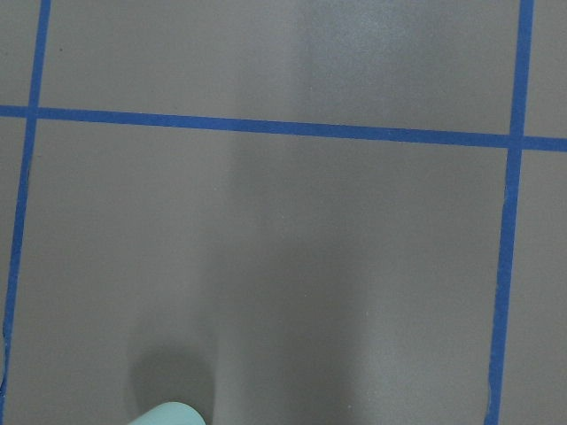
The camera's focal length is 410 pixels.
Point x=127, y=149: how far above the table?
roughly 0.0 cm
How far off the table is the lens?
roughly 32.5 cm
